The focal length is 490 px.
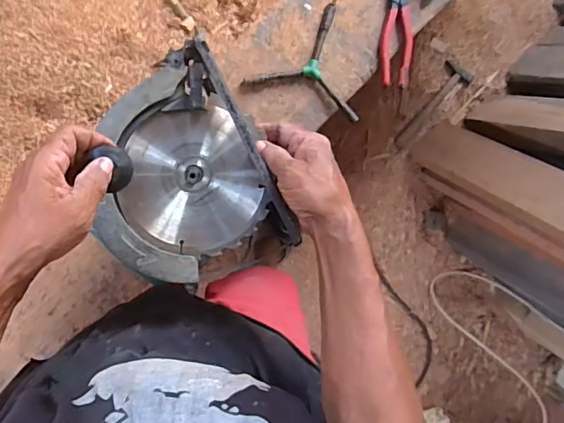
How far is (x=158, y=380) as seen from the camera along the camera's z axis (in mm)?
397

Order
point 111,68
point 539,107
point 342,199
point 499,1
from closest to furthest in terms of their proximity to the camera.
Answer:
1. point 342,199
2. point 111,68
3. point 539,107
4. point 499,1

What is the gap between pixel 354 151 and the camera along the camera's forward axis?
4.497ft

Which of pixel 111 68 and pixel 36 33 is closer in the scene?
pixel 36 33

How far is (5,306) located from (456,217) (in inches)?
47.95

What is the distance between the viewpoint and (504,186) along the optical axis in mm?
1226

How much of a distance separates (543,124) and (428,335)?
2.120 ft

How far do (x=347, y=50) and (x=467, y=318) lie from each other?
99.9 cm

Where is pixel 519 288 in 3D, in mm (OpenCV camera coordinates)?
(626, 199, 1368)

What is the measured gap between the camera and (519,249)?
4.104ft

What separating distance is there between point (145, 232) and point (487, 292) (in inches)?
48.75

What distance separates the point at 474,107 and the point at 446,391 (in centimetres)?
81.6

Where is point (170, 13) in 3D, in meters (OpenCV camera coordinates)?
(-0.214, -0.377, 0.891)

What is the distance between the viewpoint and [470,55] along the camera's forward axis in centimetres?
139.1

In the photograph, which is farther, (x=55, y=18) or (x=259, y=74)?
(x=55, y=18)

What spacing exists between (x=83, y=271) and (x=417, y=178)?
0.981 metres

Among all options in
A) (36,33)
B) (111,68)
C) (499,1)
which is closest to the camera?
(36,33)

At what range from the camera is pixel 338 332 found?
18.25 inches

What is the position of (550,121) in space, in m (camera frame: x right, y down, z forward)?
(0.624, -0.215, 1.178)

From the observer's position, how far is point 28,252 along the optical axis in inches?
14.27

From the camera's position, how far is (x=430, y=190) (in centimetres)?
139.1

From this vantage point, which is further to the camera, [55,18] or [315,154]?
[55,18]

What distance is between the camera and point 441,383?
1.486 m
